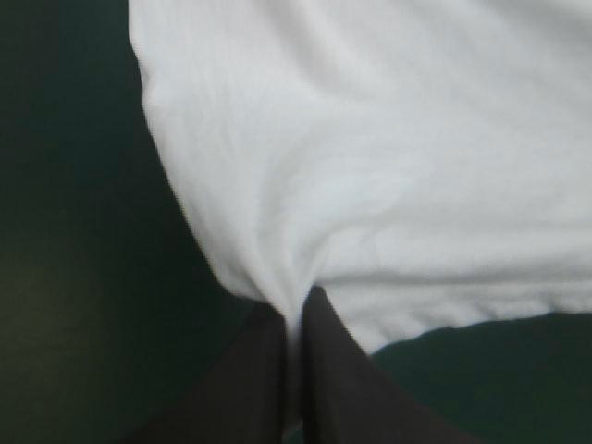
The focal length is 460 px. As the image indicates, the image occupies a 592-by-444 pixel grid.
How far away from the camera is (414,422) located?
63 mm

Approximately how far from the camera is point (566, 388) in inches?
11.12

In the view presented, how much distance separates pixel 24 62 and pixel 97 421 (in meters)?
0.191

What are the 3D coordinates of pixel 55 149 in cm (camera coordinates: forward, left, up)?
(23.7, 12.2, 2.6)

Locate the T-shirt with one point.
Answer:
(370, 139)

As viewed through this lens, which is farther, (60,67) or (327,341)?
(60,67)

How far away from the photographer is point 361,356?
0.082 m

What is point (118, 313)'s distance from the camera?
0.812 ft

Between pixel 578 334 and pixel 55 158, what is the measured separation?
0.312 meters

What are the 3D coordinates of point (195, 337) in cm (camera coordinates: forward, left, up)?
(25.3, 5.3, -7.6)

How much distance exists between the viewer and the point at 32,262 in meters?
0.240

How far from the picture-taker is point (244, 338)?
0.089 metres

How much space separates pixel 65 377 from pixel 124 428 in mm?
42

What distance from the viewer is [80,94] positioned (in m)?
0.235

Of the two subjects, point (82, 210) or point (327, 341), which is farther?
point (82, 210)

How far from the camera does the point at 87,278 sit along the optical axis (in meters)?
0.244

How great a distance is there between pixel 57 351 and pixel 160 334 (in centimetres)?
5.3
